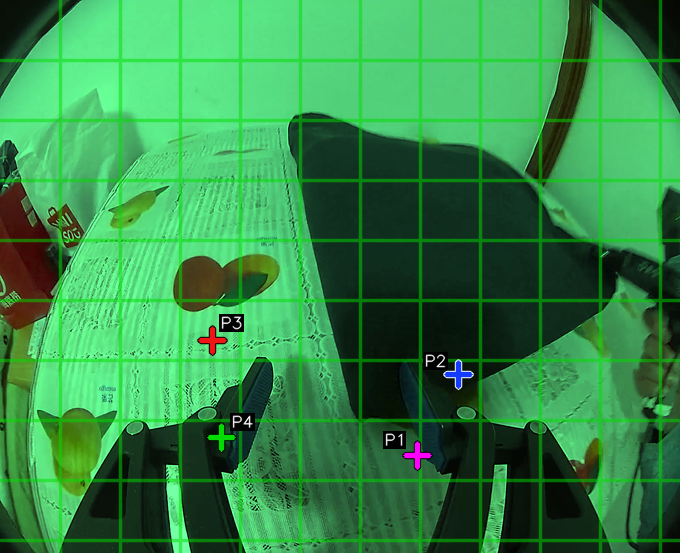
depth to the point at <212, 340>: 5.8 inches
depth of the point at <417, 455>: 4.7 inches
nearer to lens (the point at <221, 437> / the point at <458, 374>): the point at <221, 437>
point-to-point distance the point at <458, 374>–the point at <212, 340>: 5.7 inches
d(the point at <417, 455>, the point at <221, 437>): 4.1 inches
